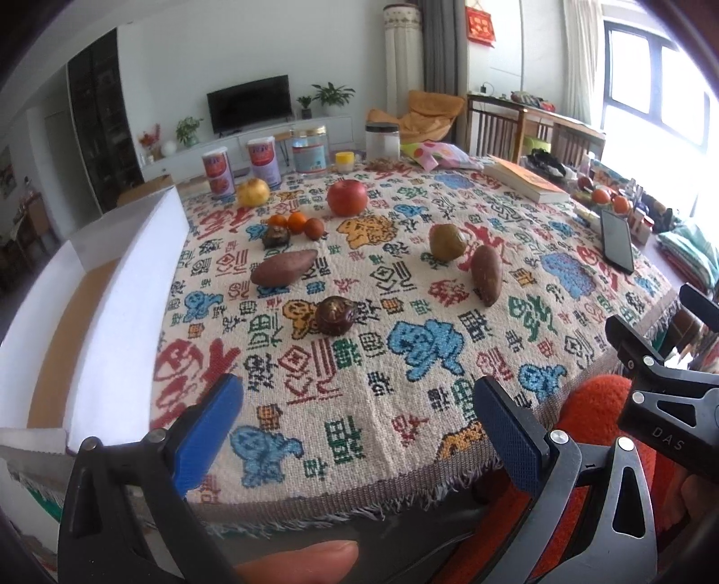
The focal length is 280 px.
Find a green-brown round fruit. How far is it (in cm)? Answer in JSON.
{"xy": [448, 242], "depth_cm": 31.8}
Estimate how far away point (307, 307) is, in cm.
29.8
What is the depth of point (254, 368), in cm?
24.3
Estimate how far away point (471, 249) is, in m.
0.365
